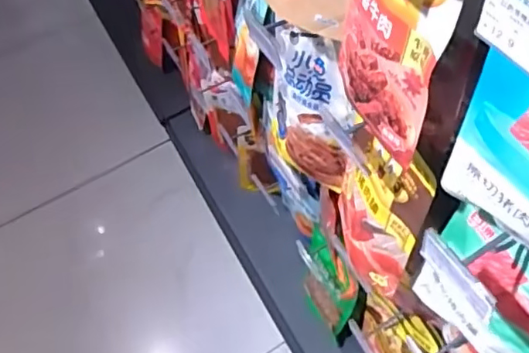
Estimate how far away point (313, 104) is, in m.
0.813
